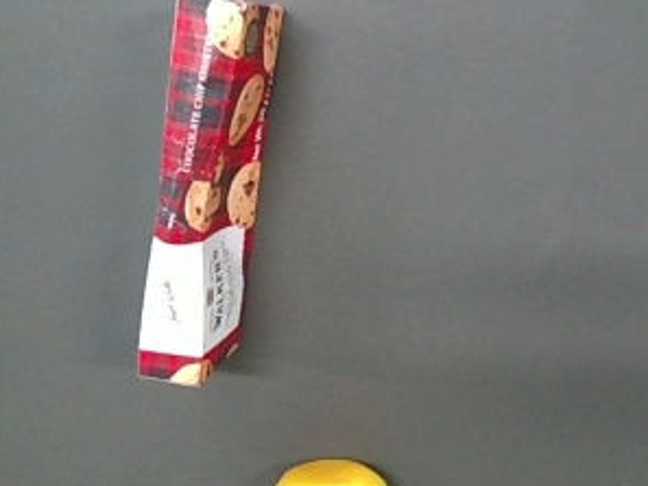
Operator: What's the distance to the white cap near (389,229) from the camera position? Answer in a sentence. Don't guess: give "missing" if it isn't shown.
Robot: missing
